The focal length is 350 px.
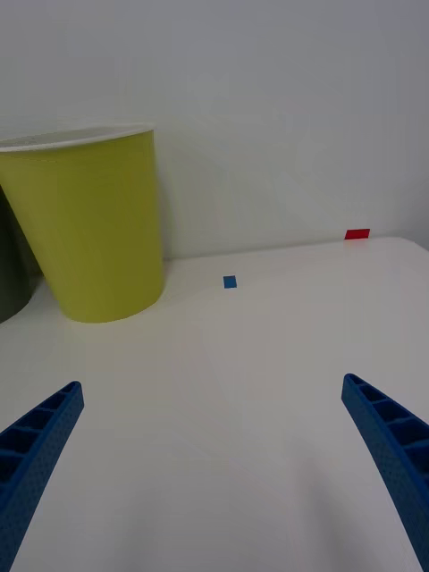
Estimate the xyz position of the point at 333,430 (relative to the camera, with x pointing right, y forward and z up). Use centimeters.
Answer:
(10.5, 29.7, -12.1)

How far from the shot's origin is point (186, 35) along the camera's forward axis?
0.466 m

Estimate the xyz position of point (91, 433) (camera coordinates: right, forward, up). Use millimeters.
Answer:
(-107, 315, -131)

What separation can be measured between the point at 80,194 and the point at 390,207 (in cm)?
51.7

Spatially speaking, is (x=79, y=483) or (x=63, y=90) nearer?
(x=79, y=483)

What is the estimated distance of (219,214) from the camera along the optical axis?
602 millimetres

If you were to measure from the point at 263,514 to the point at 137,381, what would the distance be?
18.2 centimetres

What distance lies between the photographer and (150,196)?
1.461 ft

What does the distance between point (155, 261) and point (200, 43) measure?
0.994 ft

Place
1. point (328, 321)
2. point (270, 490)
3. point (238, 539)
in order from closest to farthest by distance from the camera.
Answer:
1. point (238, 539)
2. point (270, 490)
3. point (328, 321)

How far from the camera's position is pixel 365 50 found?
19.28 inches

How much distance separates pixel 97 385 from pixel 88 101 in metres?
0.397

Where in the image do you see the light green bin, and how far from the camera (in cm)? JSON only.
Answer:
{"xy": [94, 222], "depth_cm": 39.9}

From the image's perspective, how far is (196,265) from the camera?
0.603 metres

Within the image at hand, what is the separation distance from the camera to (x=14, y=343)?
44.8 cm

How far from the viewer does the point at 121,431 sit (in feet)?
1.032

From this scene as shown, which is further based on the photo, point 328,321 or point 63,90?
point 63,90

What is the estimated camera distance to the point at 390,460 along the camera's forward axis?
102mm
